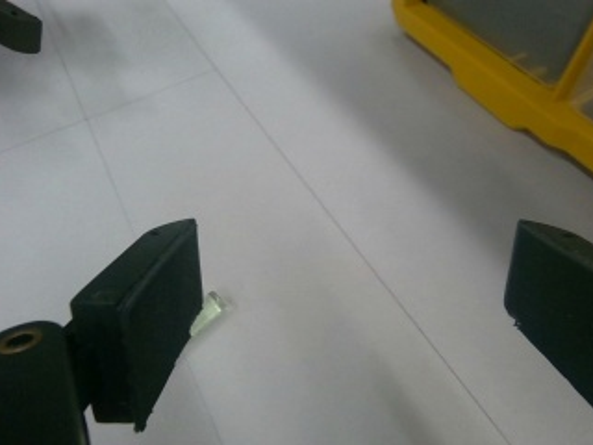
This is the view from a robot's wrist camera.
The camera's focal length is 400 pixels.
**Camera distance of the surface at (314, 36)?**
11.8 inches

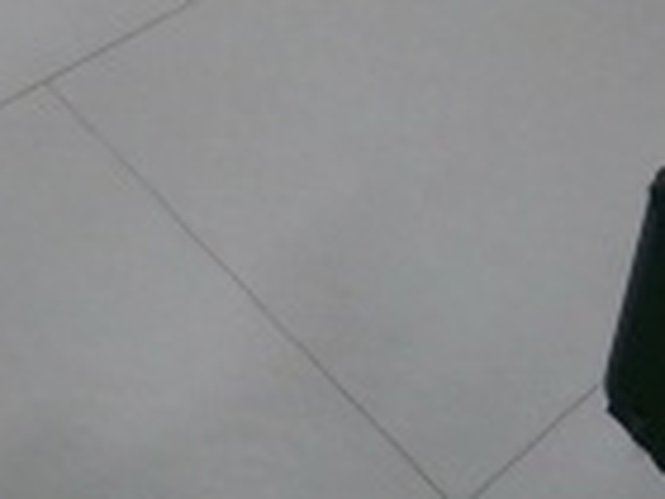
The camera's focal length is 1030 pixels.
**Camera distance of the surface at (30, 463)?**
5.1 inches

